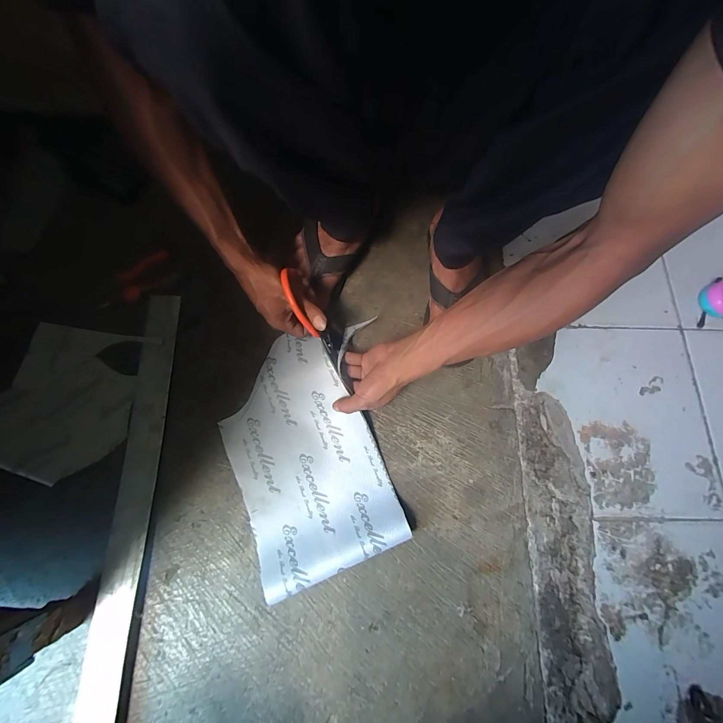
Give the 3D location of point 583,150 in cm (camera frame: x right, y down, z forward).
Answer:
(17.8, -16.9, 25.8)

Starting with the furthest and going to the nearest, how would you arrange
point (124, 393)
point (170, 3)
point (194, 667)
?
point (124, 393) > point (194, 667) > point (170, 3)

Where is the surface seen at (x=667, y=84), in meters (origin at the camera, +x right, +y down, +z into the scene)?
(0.166, -0.150, 0.175)

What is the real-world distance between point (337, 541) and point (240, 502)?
150 millimetres

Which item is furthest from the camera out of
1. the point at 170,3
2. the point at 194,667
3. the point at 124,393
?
the point at 124,393

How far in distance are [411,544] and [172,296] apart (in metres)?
0.53

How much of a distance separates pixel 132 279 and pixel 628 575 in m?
0.86

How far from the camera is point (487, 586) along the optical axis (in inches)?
17.83

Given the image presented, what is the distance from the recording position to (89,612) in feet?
1.37

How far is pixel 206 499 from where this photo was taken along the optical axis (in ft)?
1.53

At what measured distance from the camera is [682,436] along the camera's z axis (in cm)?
50.3

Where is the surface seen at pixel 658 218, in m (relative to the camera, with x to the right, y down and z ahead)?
(0.202, -0.097, 0.219)

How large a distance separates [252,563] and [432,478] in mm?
281

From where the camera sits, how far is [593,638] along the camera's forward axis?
43.6 cm

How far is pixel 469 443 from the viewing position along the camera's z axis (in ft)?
1.64

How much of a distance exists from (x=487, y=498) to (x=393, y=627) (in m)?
0.22

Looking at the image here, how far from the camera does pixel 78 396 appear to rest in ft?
1.61

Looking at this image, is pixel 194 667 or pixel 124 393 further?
pixel 124 393

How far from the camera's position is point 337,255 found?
0.52 metres

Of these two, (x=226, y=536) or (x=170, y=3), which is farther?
(x=226, y=536)

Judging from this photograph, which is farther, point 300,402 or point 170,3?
point 300,402

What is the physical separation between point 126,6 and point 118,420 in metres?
0.49

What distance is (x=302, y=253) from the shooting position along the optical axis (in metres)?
0.53
